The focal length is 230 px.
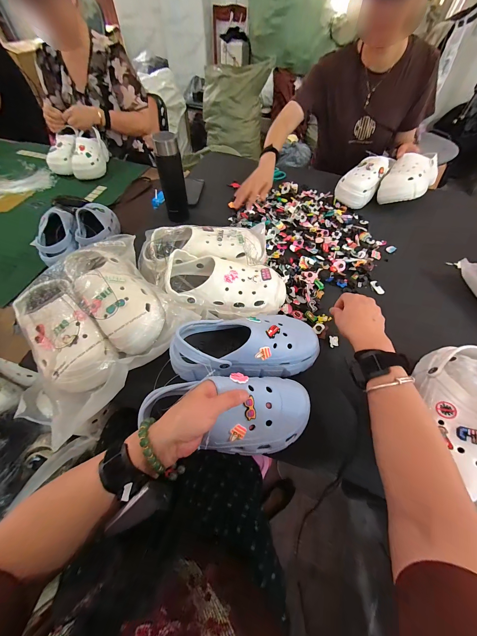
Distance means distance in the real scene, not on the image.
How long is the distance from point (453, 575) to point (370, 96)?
1144mm

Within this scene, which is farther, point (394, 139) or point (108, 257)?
point (394, 139)

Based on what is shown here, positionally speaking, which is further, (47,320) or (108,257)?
(108,257)

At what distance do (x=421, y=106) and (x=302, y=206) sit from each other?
55.1 centimetres

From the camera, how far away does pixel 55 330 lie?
382 millimetres

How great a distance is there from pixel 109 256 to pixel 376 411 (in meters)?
0.539

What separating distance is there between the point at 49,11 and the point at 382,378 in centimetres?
161.1

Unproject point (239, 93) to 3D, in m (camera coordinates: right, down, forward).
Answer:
(0.007, -1.734, 1.799)

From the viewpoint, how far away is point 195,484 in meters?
0.494

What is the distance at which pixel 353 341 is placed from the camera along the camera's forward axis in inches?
14.76

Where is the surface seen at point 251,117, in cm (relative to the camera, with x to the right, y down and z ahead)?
(11.0, -173.4, 201.8)

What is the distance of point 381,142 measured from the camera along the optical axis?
853mm

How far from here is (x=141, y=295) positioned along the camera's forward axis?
446mm

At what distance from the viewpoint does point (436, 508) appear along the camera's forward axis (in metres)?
0.235

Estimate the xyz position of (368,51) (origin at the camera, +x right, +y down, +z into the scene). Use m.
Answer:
(0.394, -0.809, 0.707)

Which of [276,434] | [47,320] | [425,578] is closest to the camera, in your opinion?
[425,578]

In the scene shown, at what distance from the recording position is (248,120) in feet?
6.652

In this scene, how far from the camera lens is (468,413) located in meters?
0.332

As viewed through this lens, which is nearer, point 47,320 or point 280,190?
point 47,320

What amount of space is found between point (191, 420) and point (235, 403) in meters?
0.062

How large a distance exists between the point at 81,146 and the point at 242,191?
762mm

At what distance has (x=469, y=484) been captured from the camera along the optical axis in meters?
0.306

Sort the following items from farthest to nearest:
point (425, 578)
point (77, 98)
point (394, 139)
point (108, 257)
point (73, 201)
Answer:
point (77, 98), point (394, 139), point (73, 201), point (108, 257), point (425, 578)
